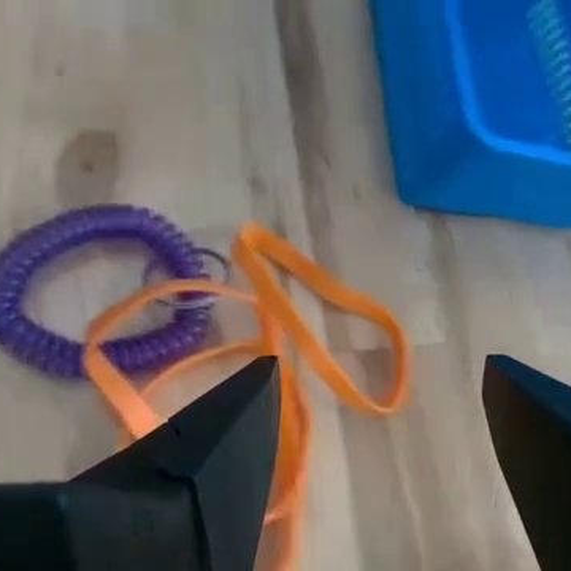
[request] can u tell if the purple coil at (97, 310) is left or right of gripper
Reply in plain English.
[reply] The side of the gripper that the purple coil at (97, 310) is on is the left.
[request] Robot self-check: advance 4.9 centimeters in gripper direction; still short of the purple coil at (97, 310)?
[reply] no
